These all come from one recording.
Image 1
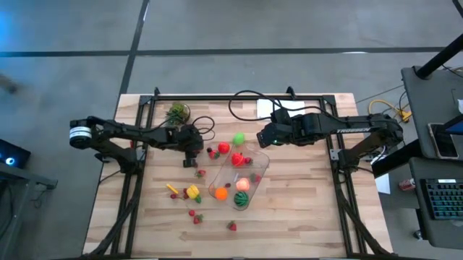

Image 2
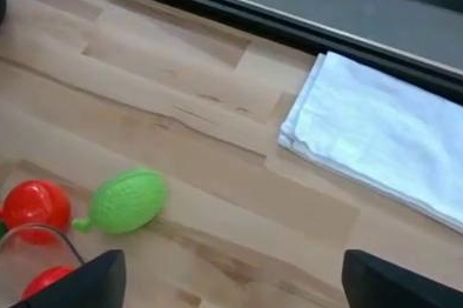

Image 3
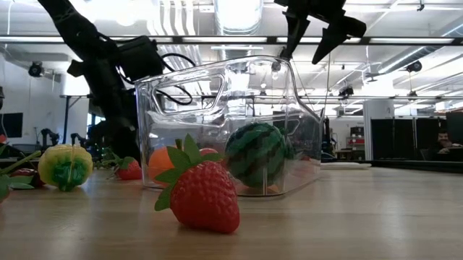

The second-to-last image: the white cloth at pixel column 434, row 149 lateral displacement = 7.8 inches right.
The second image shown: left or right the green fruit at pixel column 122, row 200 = Left.
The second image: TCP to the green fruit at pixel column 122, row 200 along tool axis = 7.7 inches.
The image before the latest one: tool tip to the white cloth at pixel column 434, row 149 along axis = 9.8 inches.
